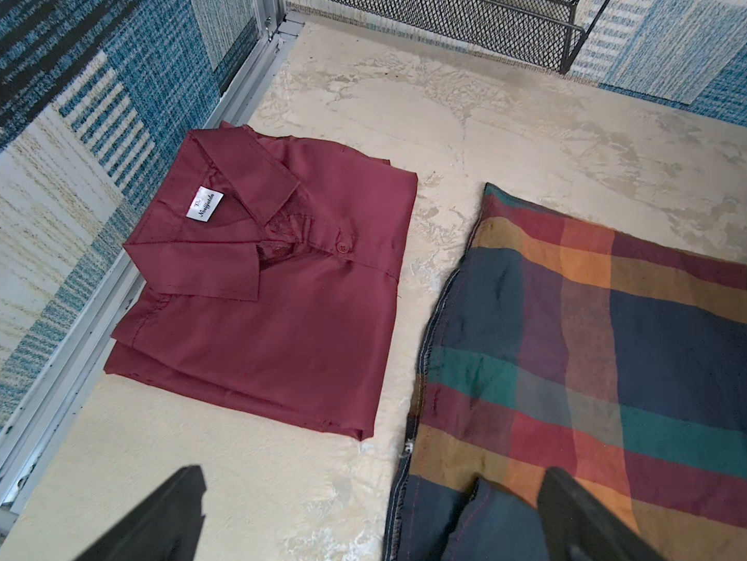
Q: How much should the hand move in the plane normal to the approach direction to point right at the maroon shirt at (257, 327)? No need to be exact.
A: 9 centimetres to the left, then 7 centimetres down
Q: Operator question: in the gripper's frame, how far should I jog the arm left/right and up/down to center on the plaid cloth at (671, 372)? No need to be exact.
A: 28 centimetres to the right, then 12 centimetres down
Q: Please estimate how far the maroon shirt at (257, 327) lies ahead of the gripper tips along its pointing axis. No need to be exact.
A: 19 centimetres
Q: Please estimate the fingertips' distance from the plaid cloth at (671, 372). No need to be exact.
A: 36 centimetres
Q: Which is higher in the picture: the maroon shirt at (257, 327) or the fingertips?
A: the maroon shirt at (257, 327)
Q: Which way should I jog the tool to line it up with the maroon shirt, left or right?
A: left
